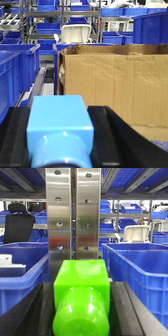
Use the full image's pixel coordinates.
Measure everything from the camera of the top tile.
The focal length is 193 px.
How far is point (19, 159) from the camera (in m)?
0.074
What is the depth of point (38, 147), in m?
0.085
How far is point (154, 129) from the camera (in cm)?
42.7
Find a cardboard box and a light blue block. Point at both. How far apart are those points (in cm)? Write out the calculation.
Cardboard box: pixel (121, 86), depth ≈ 42.3 cm
Light blue block: pixel (60, 122), depth ≈ 9.2 cm
Gap in the image plane ≈ 13.8 cm
Depth gap = 42.3 − 9.2 = 33.1 cm
Distance = √(gap in the image plane² + depth gap²) = √(13.8² + 33.1²) = 35.9 cm
